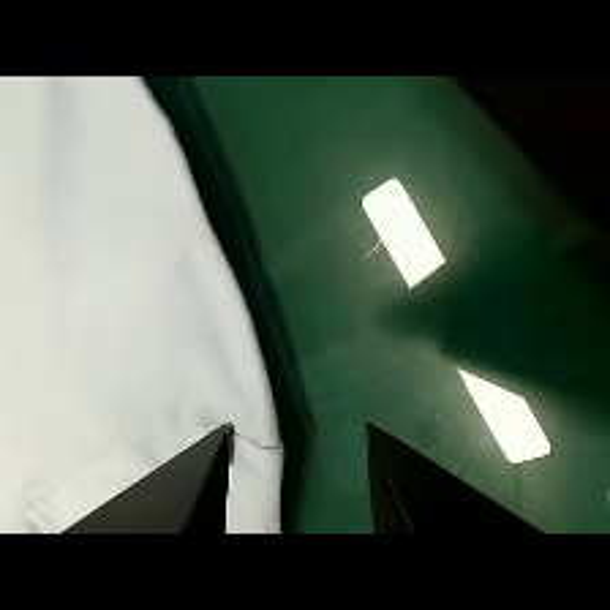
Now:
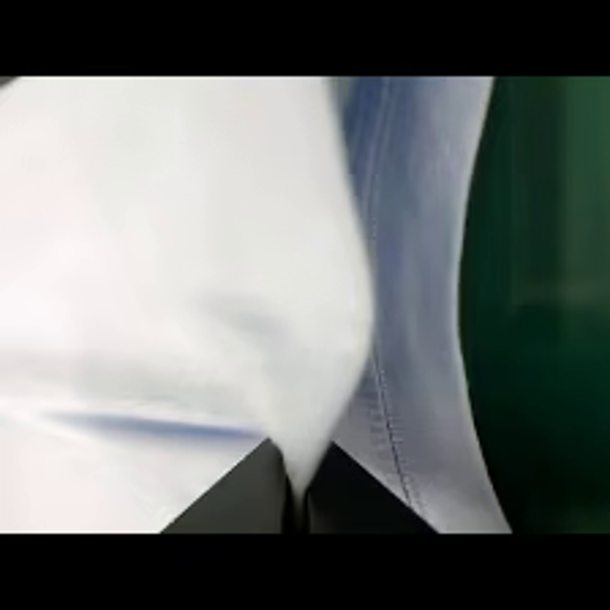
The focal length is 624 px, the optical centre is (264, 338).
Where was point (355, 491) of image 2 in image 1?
on the gripper
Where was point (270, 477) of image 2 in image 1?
on the gripper
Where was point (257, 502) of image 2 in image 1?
on the gripper
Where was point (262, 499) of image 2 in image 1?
on the gripper
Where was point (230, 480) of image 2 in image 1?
on the gripper
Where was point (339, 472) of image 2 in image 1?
on the gripper
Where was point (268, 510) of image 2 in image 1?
on the gripper
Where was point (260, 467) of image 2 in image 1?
on the gripper
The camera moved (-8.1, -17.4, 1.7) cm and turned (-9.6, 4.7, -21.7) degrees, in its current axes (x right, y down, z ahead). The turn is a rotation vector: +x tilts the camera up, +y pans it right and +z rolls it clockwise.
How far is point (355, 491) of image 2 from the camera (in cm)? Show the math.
Match in image 1: it moves with the camera, so can't triangulate
Depth by eye ≈ 12.2 cm
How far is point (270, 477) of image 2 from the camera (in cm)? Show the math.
Match in image 1: it moves with the camera, so can't triangulate
Depth by eye ≈ 12.9 cm
